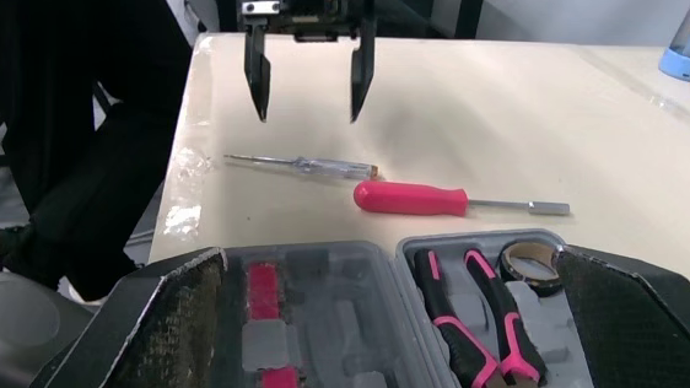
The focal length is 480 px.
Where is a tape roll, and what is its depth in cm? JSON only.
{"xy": [524, 260], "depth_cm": 31.1}
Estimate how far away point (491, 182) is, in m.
0.407
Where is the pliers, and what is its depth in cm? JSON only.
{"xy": [508, 381], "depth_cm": 23.9}
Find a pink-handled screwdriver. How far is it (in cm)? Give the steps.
Location: (375, 195)
Opposite edges: (354, 194), (569, 210)
Size in pixels = √((569 − 354)² + (210 − 194)²) = 216 px
Real size ≈ 16.9 cm
Distance from the camera = focal length × real size / size in pixels = 480 × 16.9 / 216 = 37.6 cm
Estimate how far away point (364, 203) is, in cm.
35.6
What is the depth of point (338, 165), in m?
0.407
